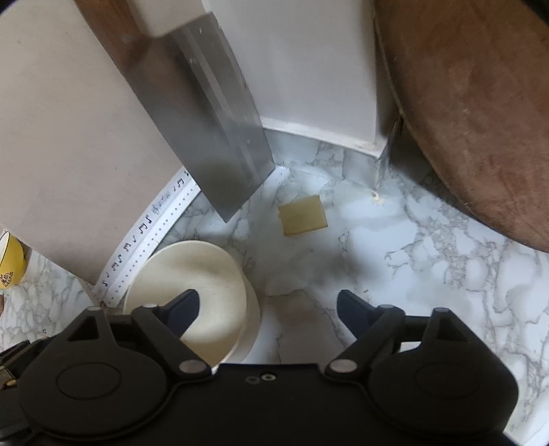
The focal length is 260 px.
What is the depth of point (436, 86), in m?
0.116
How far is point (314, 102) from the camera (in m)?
0.207
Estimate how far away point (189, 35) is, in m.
0.145
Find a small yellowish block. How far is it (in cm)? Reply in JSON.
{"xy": [302, 215], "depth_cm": 24.6}
